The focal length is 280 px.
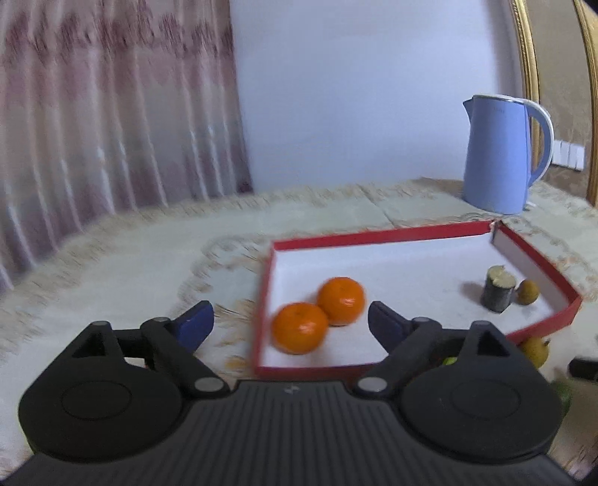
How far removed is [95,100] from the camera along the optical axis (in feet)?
1.983

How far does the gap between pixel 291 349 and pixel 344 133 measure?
1.066 metres

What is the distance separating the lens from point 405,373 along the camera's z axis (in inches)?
2.51

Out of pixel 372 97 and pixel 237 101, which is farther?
pixel 237 101

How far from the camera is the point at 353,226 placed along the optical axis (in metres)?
0.432

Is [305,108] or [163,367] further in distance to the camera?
[305,108]

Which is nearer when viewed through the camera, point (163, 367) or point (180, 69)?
point (163, 367)

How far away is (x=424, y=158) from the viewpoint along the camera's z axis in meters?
1.034

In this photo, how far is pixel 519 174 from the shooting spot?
1.303 feet

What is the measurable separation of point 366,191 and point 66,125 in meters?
0.862

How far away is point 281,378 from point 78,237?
60.3 centimetres

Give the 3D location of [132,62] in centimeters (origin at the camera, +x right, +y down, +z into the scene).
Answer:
(-52.9, -58.3, 68.4)

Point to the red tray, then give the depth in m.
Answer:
(378, 236), 0.327 m

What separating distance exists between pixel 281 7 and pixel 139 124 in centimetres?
79.8

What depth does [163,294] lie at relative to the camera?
0.997 feet

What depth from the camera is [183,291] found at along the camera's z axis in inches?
12.13

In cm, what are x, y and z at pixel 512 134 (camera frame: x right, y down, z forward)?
(41.6, -19.3, 37.5)

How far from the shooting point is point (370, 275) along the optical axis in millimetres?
301
